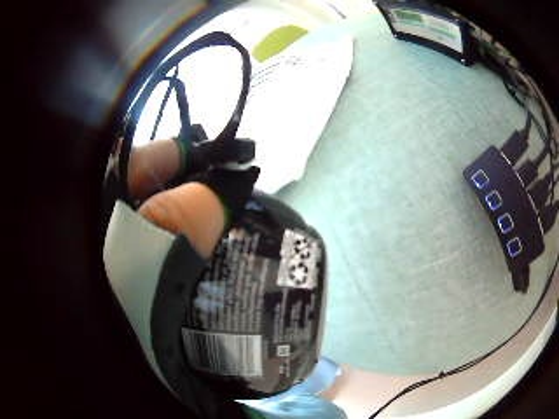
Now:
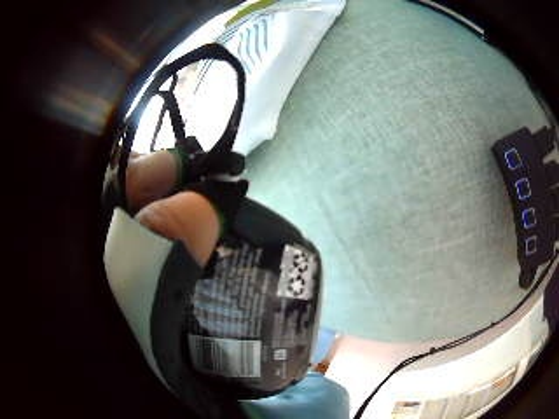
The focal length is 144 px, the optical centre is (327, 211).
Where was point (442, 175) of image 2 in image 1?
[424, 206]
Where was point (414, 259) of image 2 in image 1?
[409, 278]
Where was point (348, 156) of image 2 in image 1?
[354, 195]
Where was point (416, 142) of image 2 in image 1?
[402, 182]
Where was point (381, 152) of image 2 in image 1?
[377, 192]
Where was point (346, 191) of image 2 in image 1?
[352, 222]
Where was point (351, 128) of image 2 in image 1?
[358, 173]
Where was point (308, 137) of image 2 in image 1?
[326, 180]
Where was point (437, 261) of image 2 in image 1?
[430, 279]
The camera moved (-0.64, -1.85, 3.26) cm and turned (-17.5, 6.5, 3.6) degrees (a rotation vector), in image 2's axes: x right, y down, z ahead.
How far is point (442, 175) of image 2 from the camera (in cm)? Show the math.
Match in image 1: (424, 206)
Lens distortion: too large to triangulate
Depth ≈ 6.9 cm
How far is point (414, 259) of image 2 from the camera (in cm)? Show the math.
Match in image 1: (409, 278)
Lens distortion: too large to triangulate
Depth ≈ 10.2 cm
